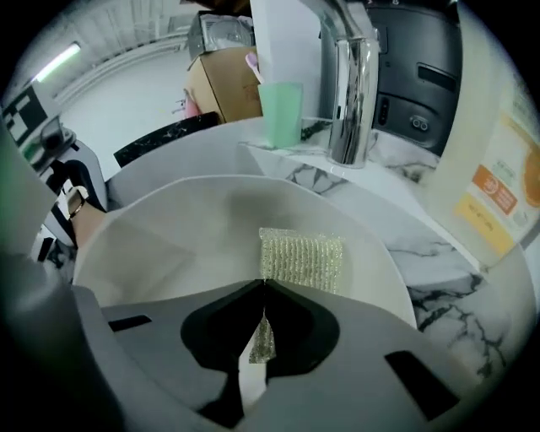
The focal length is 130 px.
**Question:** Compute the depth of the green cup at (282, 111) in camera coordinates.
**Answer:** 0.146 m.

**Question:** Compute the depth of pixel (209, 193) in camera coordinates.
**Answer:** 0.146 m.

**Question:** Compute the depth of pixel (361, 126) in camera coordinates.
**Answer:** 0.095 m.

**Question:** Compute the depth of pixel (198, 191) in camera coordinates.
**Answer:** 0.140 m.

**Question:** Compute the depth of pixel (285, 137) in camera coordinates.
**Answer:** 0.174 m.

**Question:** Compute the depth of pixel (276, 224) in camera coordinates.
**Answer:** 0.170 m.

